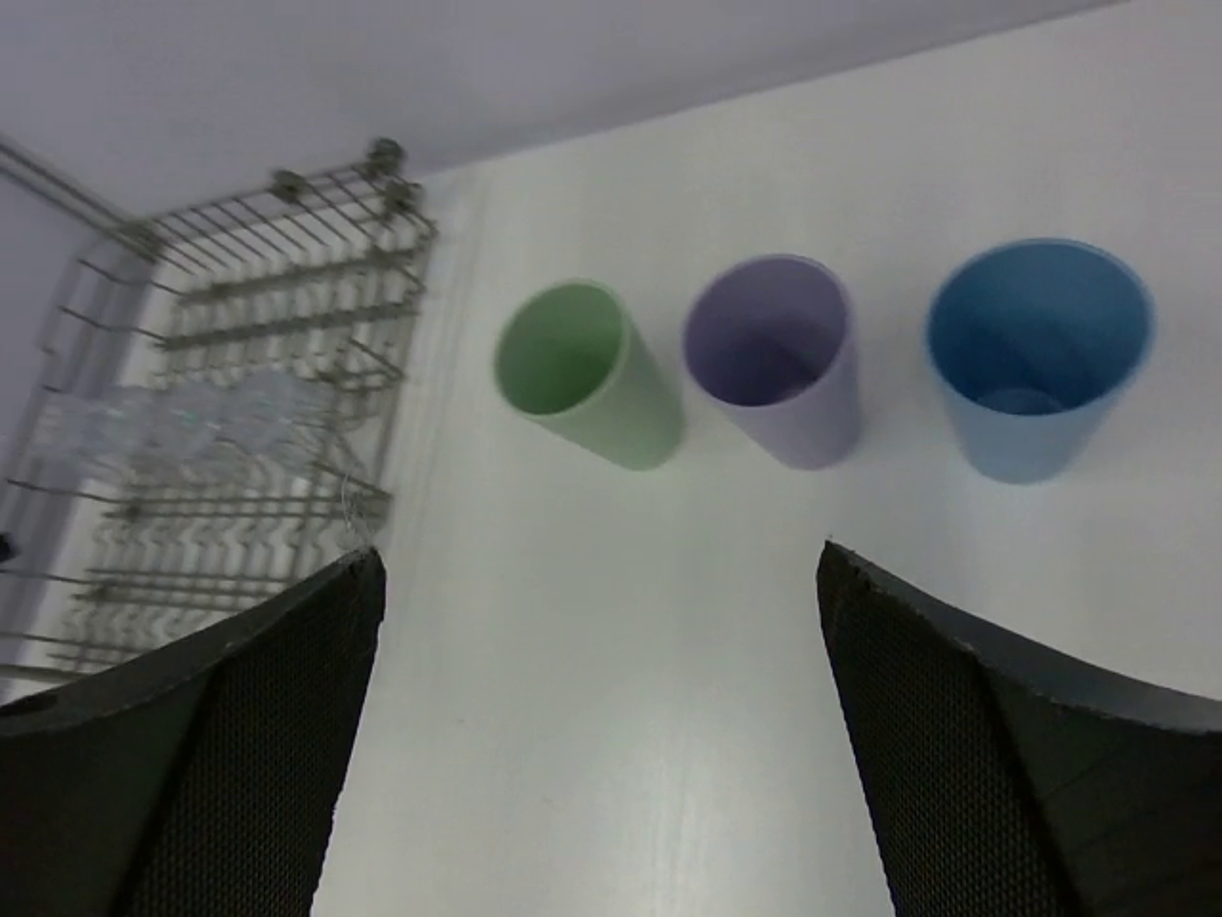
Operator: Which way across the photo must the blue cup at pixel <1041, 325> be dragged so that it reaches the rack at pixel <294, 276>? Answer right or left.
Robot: left
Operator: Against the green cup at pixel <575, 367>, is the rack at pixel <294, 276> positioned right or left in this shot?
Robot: left
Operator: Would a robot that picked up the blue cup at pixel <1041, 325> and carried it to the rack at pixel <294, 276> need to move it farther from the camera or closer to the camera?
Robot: farther
